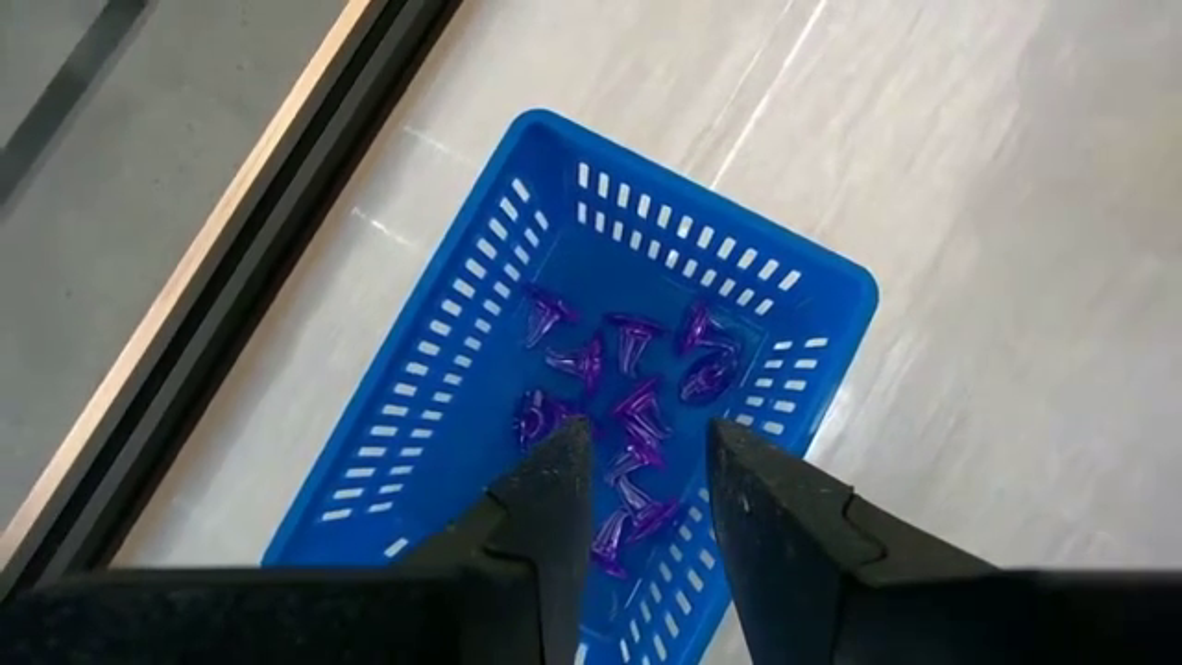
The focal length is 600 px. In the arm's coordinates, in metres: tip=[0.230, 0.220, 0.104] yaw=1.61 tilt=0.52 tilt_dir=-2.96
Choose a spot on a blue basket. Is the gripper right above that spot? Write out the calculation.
Blue basket: pixel (446, 351)
Spot straight below the gripper: (650, 440)
Offset right in the picture ≈ -0.065 m
Offset up in the picture ≈ 0.029 m
Picture right, in the arm's axes = (cos(yaw), sin(yaw)) = (cos(1.61), sin(1.61)) = (-0.039, 0.999)
Picture up, in the arm's axes = (-sin(yaw), cos(yaw)) = (-0.999, -0.039)
Move = offset right × picture right + offset up × picture up = -0.065 × (-0.039, 0.999) + 0.029 × (-0.999, -0.039) = (-0.026, -0.066) m
New position = tip + move = (0.230, 0.220) + (-0.026, -0.066) = (0.204, 0.154) m
Length of the move = √((-0.026)² + (-0.066)²) = 0.071 m
Lined up (within 0.02 m)? 0.071 ≥ 0.02, so no
